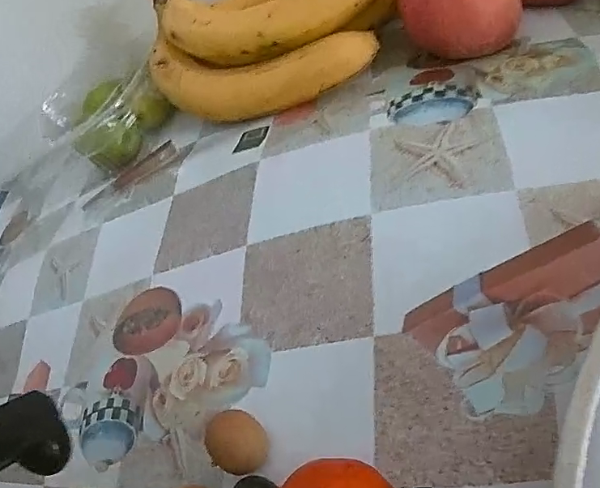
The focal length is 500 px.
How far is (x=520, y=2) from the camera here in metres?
0.24

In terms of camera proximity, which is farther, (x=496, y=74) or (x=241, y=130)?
(x=241, y=130)

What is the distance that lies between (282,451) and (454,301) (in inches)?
3.51

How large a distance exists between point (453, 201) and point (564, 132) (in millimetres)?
68

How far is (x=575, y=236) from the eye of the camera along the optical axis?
0.18m

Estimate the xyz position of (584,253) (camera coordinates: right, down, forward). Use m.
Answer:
(0.109, -0.002, 0.171)

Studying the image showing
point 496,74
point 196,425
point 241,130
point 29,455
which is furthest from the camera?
point 241,130

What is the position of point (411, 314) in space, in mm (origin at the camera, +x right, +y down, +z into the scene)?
(44, 27, 190)

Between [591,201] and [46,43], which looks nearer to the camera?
[591,201]

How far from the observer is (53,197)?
17.41 inches

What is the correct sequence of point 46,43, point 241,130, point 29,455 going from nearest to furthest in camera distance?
point 29,455
point 241,130
point 46,43

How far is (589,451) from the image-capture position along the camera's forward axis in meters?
0.11

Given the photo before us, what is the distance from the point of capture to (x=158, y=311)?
0.26 metres

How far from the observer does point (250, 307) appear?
0.23 m

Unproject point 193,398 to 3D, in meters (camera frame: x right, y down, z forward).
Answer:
(-0.049, 0.069, 0.216)

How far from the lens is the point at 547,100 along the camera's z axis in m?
0.23

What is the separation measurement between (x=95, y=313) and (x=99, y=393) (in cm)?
5.9

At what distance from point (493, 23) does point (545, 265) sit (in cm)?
14.9

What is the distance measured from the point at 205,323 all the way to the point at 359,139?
4.94 inches

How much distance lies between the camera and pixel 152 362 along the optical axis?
243 millimetres

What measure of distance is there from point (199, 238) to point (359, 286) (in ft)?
0.36

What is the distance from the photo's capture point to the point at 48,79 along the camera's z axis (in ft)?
1.54
